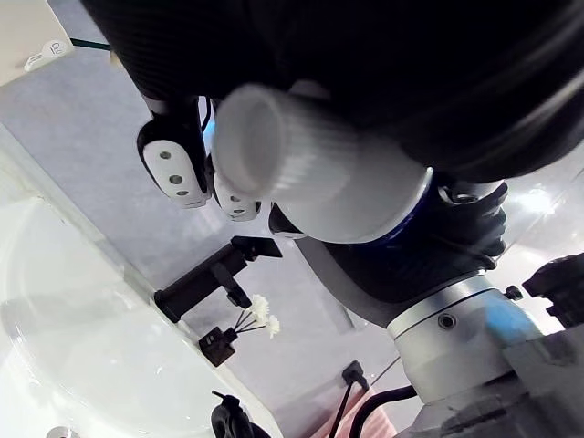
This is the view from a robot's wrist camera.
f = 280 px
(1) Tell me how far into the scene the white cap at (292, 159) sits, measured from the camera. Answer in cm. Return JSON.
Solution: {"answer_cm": 5.4}
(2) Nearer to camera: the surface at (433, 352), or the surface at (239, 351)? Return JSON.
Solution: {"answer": "surface at (433, 352)"}
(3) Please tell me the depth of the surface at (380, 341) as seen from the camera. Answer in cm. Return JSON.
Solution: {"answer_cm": 77.3}
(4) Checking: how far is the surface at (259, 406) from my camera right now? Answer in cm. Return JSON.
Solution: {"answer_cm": 52.9}
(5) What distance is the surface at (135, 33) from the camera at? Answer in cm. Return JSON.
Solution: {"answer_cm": 5.5}
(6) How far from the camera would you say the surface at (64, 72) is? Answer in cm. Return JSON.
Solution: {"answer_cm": 35.1}
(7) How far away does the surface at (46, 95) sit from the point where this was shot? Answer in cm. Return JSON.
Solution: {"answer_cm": 34.8}
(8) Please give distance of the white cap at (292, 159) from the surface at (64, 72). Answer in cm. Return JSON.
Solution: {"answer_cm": 46.2}
